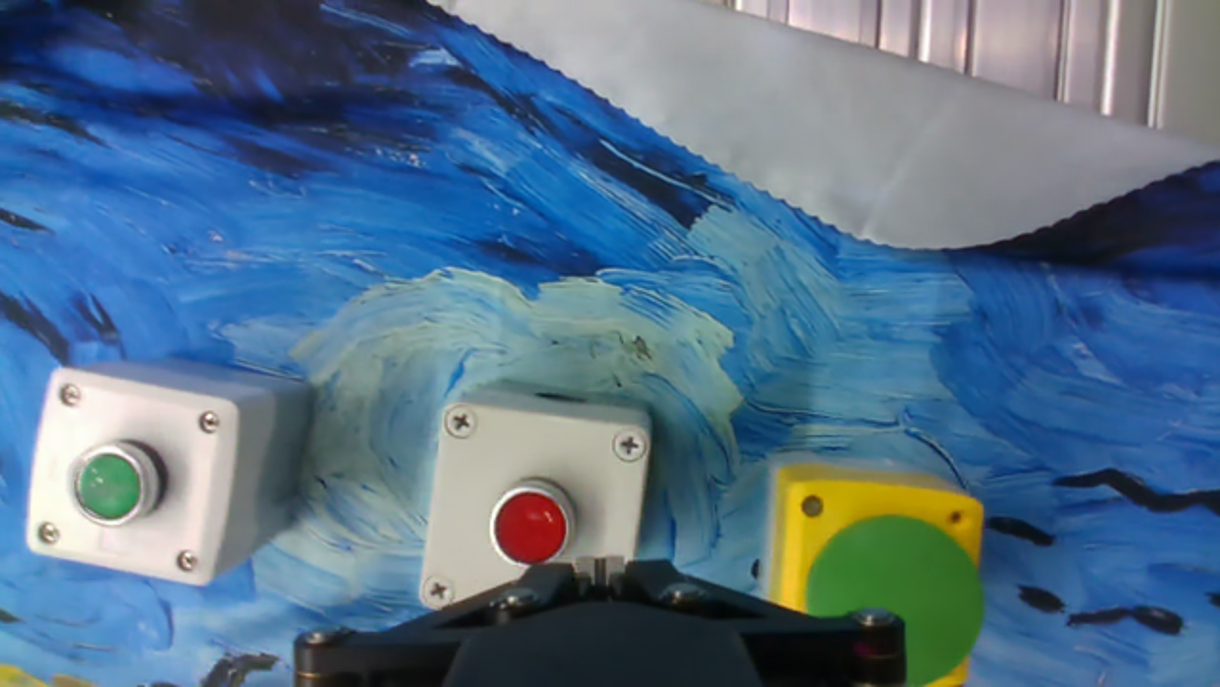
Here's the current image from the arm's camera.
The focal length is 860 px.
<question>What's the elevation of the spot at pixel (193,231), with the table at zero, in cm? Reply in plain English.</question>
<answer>It's 0.0 cm up.</answer>
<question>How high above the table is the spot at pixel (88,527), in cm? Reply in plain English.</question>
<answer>Its height is 7.2 cm.</answer>
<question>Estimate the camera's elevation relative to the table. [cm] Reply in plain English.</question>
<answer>The camera is at 37.9 cm.</answer>
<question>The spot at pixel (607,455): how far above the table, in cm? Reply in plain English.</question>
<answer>It's 8.1 cm up.</answer>
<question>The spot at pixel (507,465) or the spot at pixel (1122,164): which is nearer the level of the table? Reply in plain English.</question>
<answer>The spot at pixel (1122,164) is lower.</answer>
